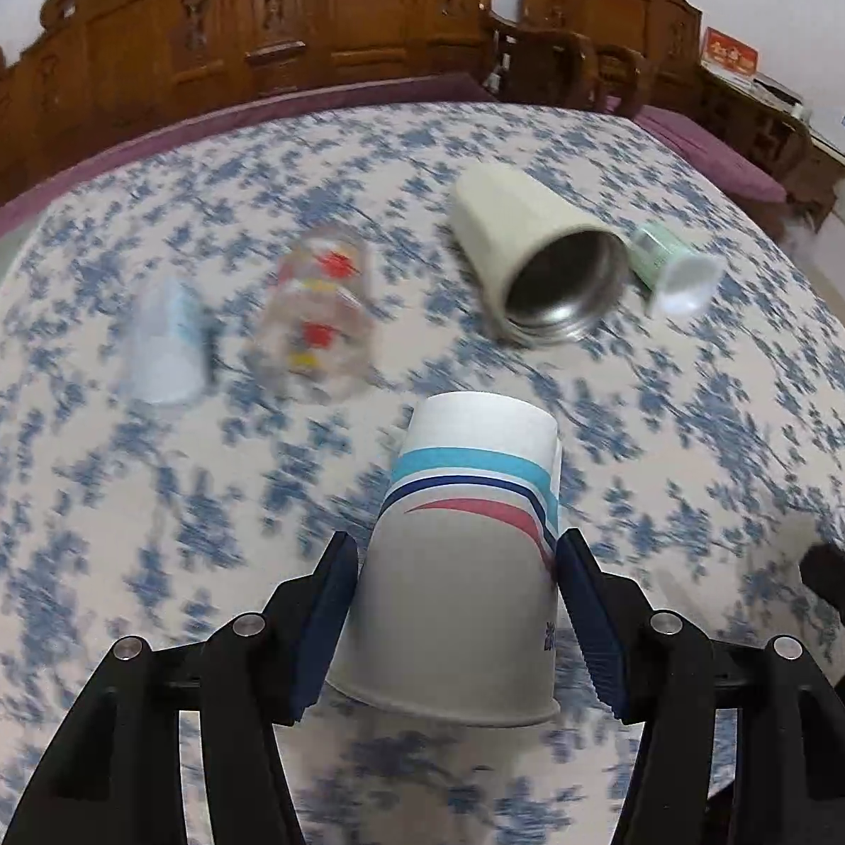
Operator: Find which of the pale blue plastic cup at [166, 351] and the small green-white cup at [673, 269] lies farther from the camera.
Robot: the small green-white cup
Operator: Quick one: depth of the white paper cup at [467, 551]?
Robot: 9.8cm
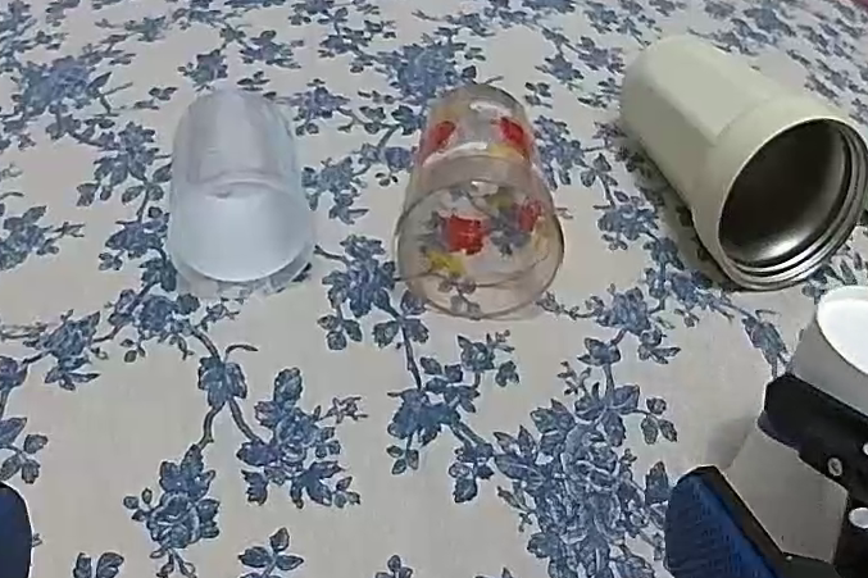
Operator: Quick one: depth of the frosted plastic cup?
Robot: 30.6cm
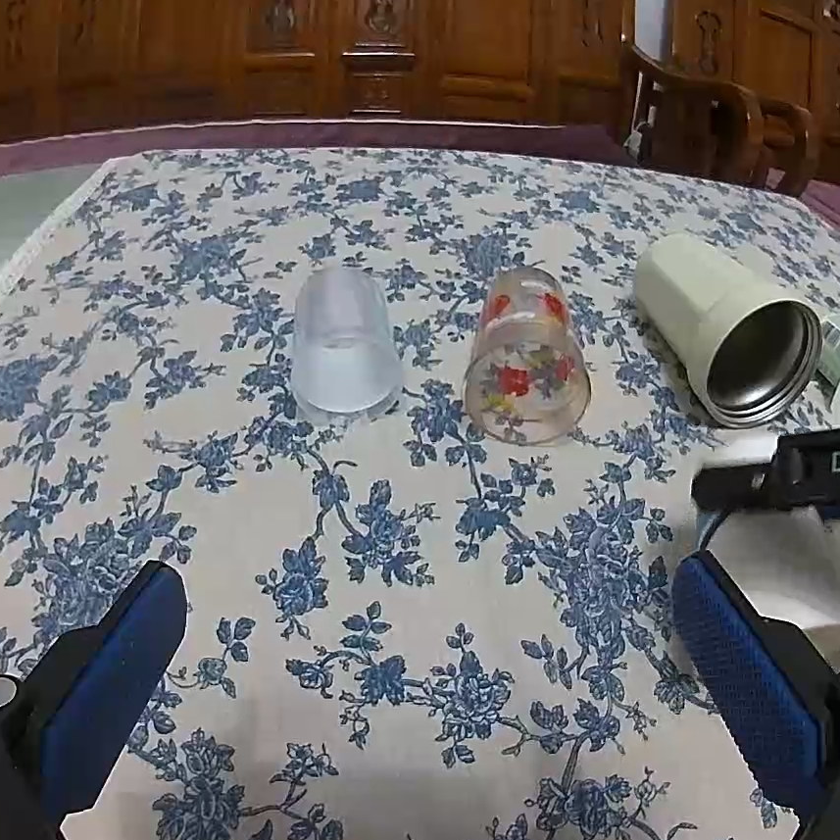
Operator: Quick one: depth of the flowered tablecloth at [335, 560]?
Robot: 25.6cm
